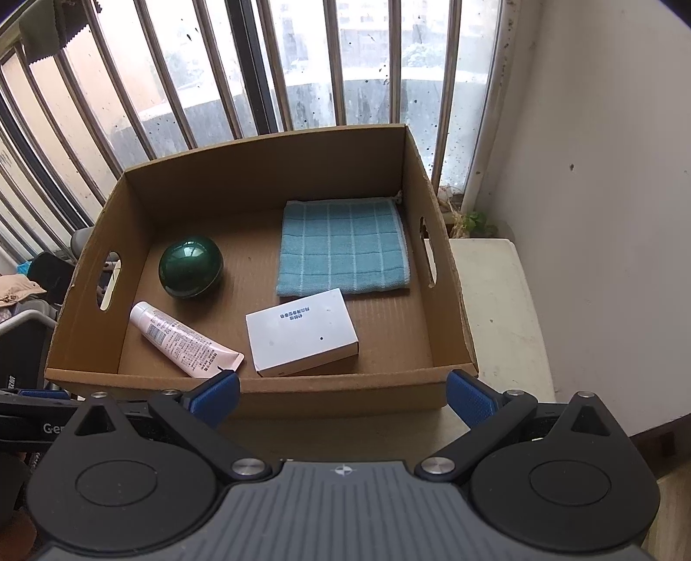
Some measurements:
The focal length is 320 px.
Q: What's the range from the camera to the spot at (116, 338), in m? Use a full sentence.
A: The spot at (116, 338) sits 0.301m from the camera.
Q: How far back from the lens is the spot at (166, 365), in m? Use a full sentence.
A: The spot at (166, 365) lies at roughly 0.298m from the camera.
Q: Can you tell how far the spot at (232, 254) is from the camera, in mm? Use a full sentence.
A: The z-distance from the camera to the spot at (232, 254) is 372mm.
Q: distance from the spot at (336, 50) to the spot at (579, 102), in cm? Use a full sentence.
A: The real-world distance between the spot at (336, 50) and the spot at (579, 102) is approximately 44.9cm.
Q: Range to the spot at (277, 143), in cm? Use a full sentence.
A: The spot at (277, 143) appears at a camera distance of 32.9cm.
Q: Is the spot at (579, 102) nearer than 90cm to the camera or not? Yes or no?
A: yes
